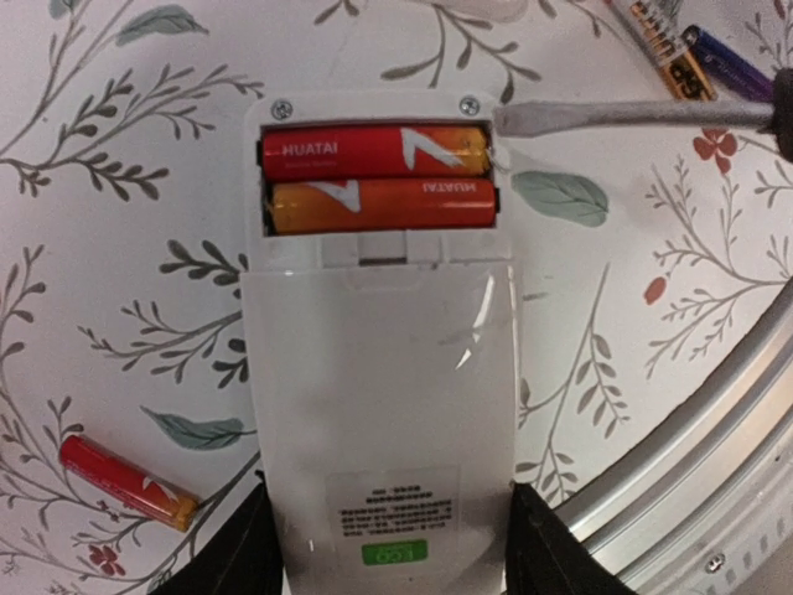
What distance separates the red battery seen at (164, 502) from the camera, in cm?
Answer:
9.2 cm, roughly.
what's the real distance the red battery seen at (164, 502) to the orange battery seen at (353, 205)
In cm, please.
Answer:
About 9.2 cm.
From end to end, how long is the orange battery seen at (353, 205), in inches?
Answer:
About 1.7 in.
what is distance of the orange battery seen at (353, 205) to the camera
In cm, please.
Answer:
It's roughly 7.7 cm from the lens.
